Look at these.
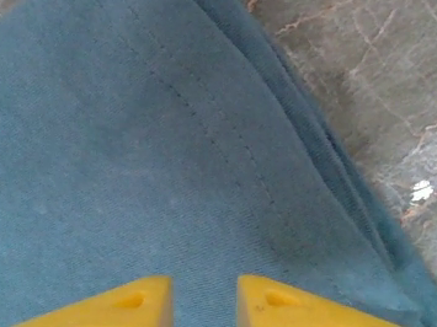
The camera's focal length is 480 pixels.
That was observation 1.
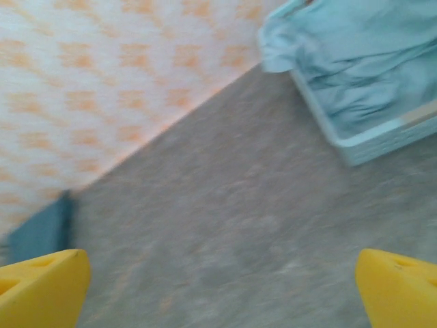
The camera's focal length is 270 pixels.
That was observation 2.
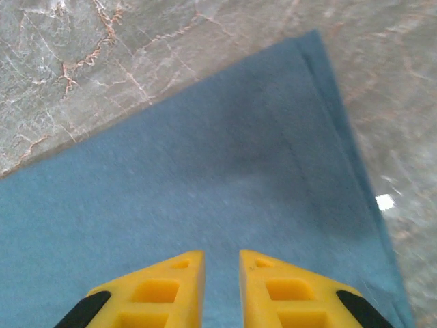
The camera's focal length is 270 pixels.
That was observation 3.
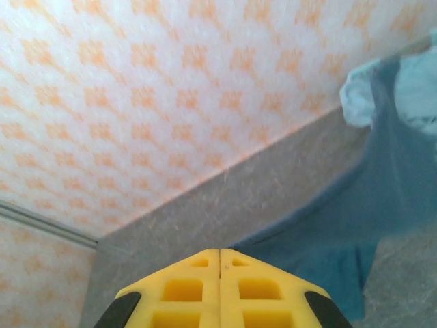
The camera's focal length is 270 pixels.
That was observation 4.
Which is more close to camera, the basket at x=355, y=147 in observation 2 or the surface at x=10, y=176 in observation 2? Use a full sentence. Looking at the basket at x=355, y=147 in observation 2 and the surface at x=10, y=176 in observation 2, the camera sits closer to the basket at x=355, y=147 in observation 2.
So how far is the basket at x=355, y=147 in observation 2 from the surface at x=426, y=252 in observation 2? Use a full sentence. The real-world distance between the basket at x=355, y=147 in observation 2 and the surface at x=426, y=252 in observation 2 is approximately 13.1 cm.
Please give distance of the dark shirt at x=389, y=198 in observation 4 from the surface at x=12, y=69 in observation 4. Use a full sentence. A string stretched from the dark shirt at x=389, y=198 in observation 4 to the surface at x=12, y=69 in observation 4 would measure 70.6 cm.
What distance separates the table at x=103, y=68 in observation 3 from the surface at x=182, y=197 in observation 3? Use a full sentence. The straight-line distance between the table at x=103, y=68 in observation 3 and the surface at x=182, y=197 in observation 3 is 7.0 cm.
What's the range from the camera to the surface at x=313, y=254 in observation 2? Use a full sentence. The depth of the surface at x=313, y=254 in observation 2 is 33.1 cm.
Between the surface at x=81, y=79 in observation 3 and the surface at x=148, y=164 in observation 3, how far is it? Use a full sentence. The vector from the surface at x=148, y=164 in observation 3 to the surface at x=81, y=79 in observation 3 has a length of 5.0 cm.
